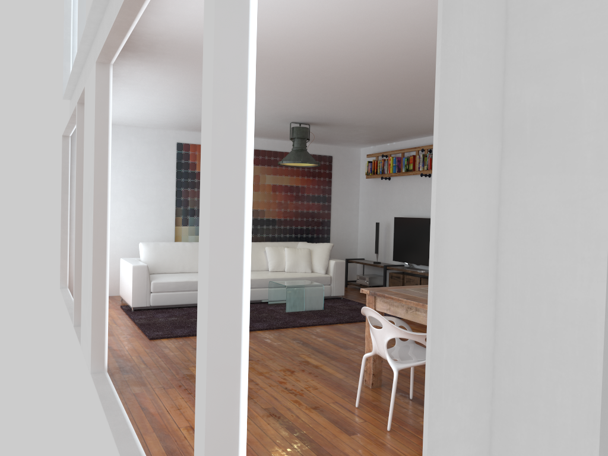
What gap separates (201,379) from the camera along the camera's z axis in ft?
4.21

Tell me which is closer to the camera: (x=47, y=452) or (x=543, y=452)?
(x=543, y=452)

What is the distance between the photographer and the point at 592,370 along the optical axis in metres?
0.50

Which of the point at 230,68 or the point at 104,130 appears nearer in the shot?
the point at 230,68

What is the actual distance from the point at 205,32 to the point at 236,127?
0.25 metres

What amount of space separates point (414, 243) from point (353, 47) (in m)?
4.61

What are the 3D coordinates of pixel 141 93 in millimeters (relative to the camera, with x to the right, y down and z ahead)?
(-1719, -1418, 5553)

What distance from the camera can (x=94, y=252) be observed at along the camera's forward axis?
3536 mm

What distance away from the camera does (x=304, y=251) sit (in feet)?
25.9

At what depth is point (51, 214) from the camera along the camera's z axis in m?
8.65

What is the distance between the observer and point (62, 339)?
8250mm

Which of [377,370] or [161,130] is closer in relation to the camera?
[377,370]

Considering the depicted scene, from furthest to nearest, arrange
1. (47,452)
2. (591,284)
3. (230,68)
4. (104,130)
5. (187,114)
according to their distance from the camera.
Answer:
(47,452) > (187,114) > (104,130) > (230,68) > (591,284)

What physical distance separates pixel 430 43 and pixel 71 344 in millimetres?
7176

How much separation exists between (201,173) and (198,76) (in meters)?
3.78

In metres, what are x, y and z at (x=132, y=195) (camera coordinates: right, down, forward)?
(-2.54, -0.49, 7.82)

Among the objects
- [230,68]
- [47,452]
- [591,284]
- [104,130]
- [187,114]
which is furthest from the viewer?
[47,452]

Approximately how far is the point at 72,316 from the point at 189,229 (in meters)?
3.00

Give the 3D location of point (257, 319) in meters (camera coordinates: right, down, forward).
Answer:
(-0.55, 1.08, 6.25)

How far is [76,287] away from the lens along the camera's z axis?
4941 millimetres

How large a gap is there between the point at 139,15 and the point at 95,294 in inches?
73.1

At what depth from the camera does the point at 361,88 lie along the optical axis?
5077mm

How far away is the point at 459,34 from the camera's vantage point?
56 centimetres
